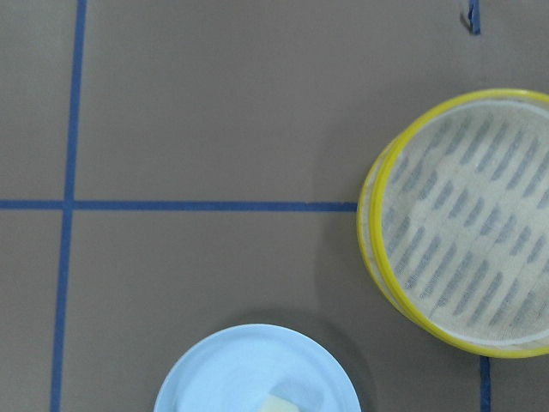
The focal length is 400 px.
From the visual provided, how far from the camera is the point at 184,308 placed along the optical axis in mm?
397

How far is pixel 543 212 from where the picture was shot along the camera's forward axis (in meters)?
0.369

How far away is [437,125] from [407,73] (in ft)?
0.300

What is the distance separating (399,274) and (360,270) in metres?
0.043

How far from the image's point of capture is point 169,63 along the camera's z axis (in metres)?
0.426

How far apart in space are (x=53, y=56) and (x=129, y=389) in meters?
0.359

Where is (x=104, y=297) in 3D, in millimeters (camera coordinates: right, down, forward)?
(-172, 90, 401)

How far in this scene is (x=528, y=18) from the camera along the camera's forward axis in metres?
0.418

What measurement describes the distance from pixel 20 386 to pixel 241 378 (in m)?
0.223

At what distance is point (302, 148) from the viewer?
0.411 m

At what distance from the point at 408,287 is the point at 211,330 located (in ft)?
0.634

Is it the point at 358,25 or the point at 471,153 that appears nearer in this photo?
the point at 471,153

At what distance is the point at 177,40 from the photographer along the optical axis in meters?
0.429

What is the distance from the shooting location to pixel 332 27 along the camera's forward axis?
42.5 cm

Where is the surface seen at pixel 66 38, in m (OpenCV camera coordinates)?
(-0.227, -0.185, 0.433)

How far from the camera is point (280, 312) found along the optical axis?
393 mm

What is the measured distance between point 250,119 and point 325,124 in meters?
0.078

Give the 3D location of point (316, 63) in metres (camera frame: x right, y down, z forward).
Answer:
(0.044, -0.152, 0.421)

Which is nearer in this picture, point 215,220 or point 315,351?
point 315,351

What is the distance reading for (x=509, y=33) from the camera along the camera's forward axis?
1.368 feet
